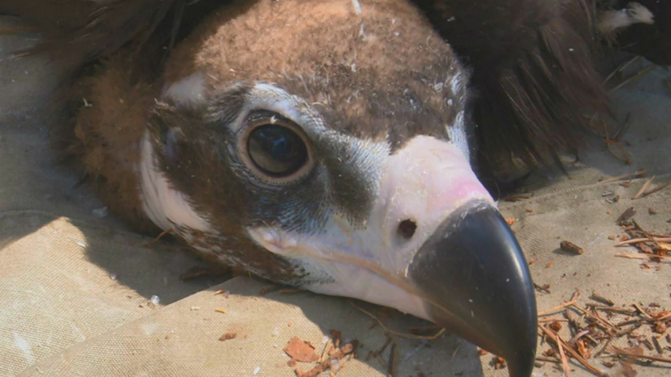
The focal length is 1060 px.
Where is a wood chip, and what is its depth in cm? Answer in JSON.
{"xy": [627, 176], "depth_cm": 33.7}
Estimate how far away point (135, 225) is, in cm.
32.3
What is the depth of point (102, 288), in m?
0.30
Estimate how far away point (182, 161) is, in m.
0.29
